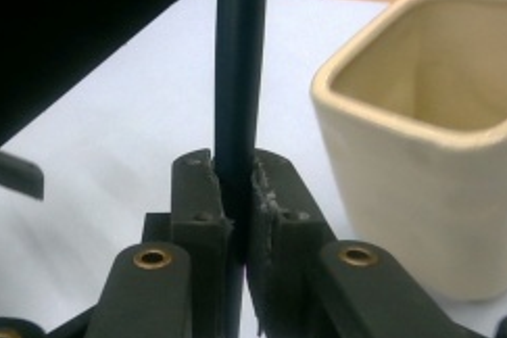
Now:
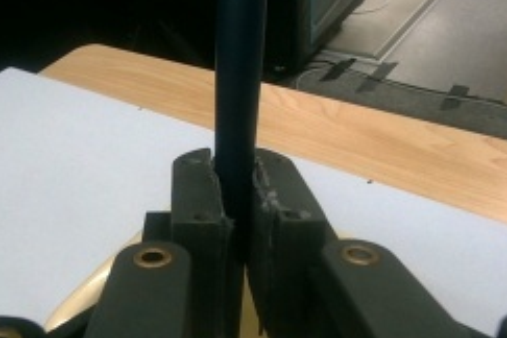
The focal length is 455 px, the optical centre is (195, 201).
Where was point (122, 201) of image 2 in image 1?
[315, 71]
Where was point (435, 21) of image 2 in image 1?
out of view
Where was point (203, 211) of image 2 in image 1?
on the gripper
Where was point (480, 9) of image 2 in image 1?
out of view
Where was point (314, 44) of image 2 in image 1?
out of view
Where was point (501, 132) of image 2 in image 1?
out of view
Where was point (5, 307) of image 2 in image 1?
hidden
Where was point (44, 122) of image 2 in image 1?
hidden
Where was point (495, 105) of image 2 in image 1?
out of view
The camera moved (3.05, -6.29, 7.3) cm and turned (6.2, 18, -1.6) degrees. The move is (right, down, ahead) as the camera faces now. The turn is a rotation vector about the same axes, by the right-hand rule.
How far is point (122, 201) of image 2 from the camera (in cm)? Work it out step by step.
Match in image 1: (315, 71)
Lens distortion: small
Corrected for the turn = (315, 71) rotated by (-6.2, -18, 1.6) degrees = (171, 128)
Shift in y = 128 - 201 = -73 px
Pixels from centre = 128 - 201 = -73 px
Depth = (focal length * move down - pixels from centre * move ahead) / shift = (455 * (-6.29) - (-73) * 7.3) / (-73) = (-2861.95 - (-532.9)) / (-73) = -2329.05 / (-73) = 31.9 cm
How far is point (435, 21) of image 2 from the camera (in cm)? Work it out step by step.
Match in image 1: out of view, so can't triangulate
Estimated depth ~ 177.0 cm
